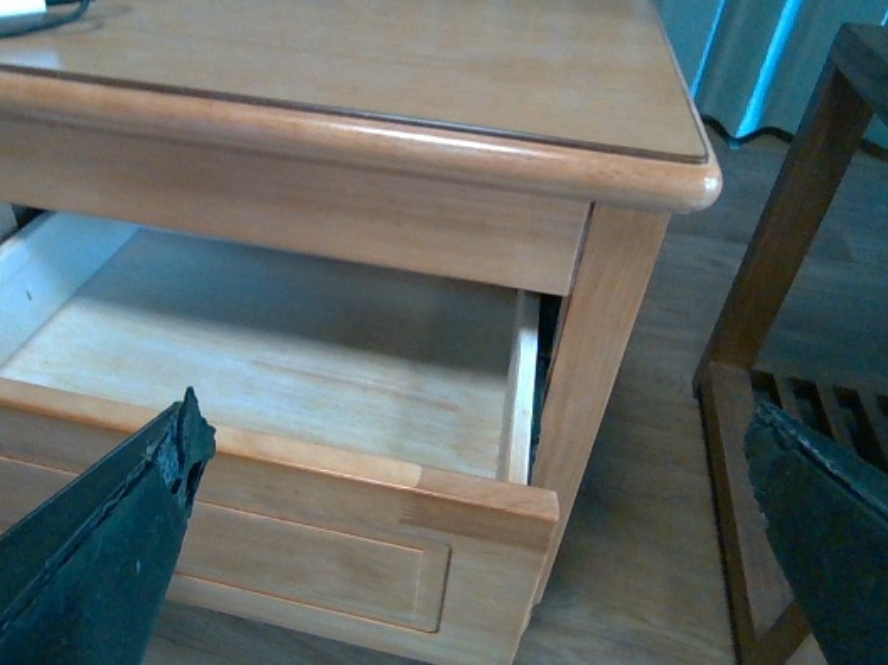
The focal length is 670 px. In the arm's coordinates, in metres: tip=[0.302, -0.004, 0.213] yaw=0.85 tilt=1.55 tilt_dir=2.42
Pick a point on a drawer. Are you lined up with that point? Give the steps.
Drawer: pixel (371, 514)
Where the gripper would land if lowered straight down: (439, 600)
Gap right in the picture: about -0.018 m
Gap up in the picture: about 0.111 m
Picture right, in the arm's axes = (cos(yaw), sin(yaw)) = (cos(0.85), sin(0.85)) = (0.660, 0.751)
Picture up, in the arm's axes = (-sin(yaw), cos(yaw)) = (-0.751, 0.660)
Move = gap right * picture right + gap up * picture up = -0.018 * (0.660, 0.751) + 0.111 * (-0.751, 0.660) = (-0.095, 0.060) m
Goal = tip + move = (0.302, -0.004) + (-0.095, 0.060) = (0.207, 0.056) m
Distance to move = sqrt((-0.095)^2 + 0.060^2) = 0.112 m
Lined up (within 0.02 m)? 0.112 >= 0.02, so no
